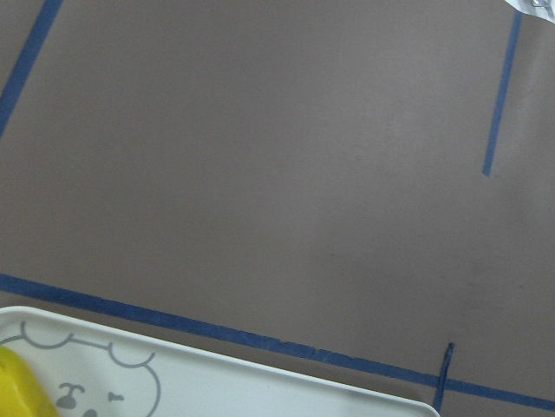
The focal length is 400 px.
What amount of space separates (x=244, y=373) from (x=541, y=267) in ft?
1.09

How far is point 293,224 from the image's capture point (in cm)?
32.8

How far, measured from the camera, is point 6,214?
0.846 feet

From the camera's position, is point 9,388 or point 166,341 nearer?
point 9,388

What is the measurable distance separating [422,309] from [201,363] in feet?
0.66

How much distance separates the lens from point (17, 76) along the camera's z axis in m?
0.27

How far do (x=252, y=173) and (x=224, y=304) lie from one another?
103mm

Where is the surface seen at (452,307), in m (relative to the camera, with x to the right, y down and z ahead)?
(0.164, 0.091, 0.379)

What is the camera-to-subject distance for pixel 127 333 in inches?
10.62

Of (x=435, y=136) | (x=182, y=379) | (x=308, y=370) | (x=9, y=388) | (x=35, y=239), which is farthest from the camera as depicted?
(x=435, y=136)

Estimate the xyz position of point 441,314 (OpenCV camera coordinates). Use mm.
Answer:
(152, 96, 374)

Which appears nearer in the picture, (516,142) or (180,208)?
(180,208)

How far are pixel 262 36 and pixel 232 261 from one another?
18.4 centimetres

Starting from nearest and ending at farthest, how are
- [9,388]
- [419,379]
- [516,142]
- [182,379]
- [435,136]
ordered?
[9,388] < [182,379] < [419,379] < [435,136] < [516,142]

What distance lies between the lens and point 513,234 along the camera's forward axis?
0.41 m

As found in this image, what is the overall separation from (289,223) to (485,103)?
25.1cm

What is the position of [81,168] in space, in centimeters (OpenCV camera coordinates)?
(-13.4, -2.9, 27.5)

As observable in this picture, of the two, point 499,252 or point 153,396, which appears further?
point 499,252

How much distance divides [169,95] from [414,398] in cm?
32.8

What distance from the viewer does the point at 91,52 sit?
0.926ft

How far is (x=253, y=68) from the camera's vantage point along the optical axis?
325mm

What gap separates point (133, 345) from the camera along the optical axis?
277mm

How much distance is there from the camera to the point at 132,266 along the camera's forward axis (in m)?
0.28
